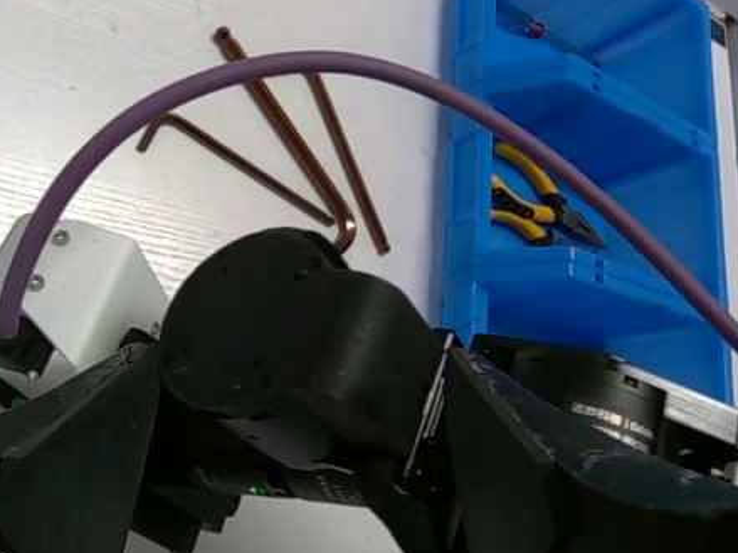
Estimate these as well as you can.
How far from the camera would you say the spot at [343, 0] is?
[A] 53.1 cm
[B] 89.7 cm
A
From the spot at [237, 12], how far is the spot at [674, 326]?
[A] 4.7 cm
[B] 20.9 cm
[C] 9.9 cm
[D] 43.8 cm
D
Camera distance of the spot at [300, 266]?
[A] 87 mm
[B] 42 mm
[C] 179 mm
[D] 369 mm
C
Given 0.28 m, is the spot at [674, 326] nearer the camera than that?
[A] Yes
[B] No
B
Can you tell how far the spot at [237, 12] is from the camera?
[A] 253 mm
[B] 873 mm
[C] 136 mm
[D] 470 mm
D
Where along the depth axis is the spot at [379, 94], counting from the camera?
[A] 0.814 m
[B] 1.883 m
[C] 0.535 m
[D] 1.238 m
C
